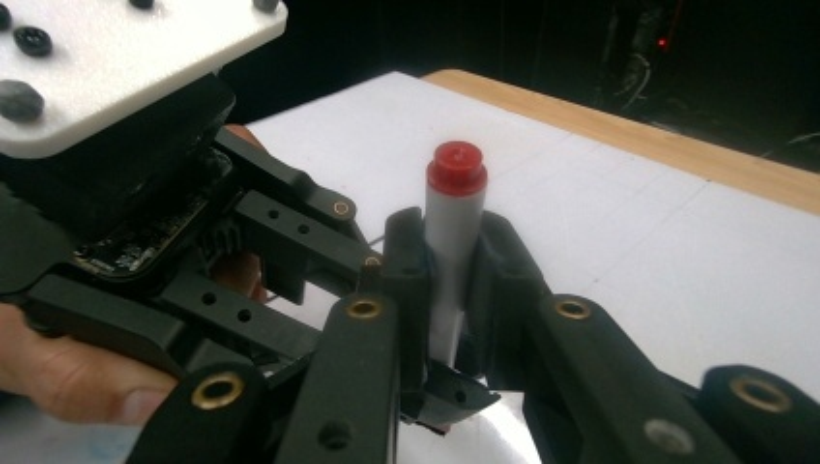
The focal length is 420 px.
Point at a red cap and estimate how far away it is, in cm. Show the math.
Location: (457, 171)
Opposite edges: (428, 169), (484, 169)
Size in pixels = 484 - 428 = 56 px
Physical size ~ 1.3 cm
Distance from the camera = focal length * physical size / size in pixels = 420 * 1.3 / 56 = 9.8 cm
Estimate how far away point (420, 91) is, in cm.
50.8
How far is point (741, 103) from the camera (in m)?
1.453
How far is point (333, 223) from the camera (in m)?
0.118
